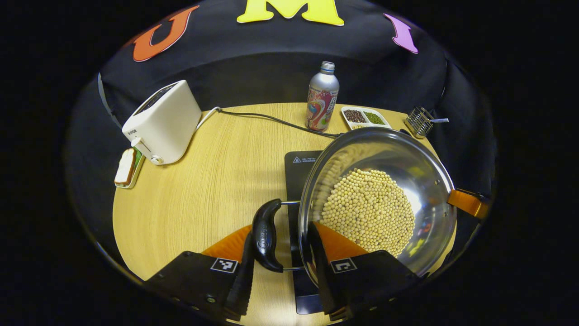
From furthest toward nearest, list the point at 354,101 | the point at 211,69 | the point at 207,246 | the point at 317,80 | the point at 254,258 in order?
the point at 354,101 → the point at 211,69 → the point at 317,80 → the point at 207,246 → the point at 254,258

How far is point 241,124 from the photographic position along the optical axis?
388 mm

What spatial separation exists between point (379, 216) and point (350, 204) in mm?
53

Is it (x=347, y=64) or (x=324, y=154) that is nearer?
(x=324, y=154)

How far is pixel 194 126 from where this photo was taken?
1.161ft

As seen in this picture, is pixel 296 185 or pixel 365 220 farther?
pixel 296 185

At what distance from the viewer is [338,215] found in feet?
0.564

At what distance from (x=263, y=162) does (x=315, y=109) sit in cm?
18.4

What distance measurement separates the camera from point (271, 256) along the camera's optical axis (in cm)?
9.6

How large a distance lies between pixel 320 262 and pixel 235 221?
8.24 inches

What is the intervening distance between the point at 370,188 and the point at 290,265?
195 mm

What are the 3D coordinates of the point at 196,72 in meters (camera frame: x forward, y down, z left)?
(0.313, -0.358, 0.314)

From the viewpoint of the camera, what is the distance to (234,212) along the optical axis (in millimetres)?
251

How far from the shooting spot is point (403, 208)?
173mm

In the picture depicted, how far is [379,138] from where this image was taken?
0.548ft

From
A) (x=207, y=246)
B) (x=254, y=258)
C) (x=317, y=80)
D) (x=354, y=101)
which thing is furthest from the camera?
(x=354, y=101)

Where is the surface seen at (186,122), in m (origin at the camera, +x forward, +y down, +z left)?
(0.303, -0.133, 0.277)

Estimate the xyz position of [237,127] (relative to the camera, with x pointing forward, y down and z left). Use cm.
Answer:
(38.1, -12.3, 14.5)

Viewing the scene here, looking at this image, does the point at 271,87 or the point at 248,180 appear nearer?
the point at 248,180

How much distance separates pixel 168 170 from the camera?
29.1 centimetres

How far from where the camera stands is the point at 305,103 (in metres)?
0.459

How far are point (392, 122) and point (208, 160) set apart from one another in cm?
64.3

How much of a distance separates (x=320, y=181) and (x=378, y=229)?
0.402 ft
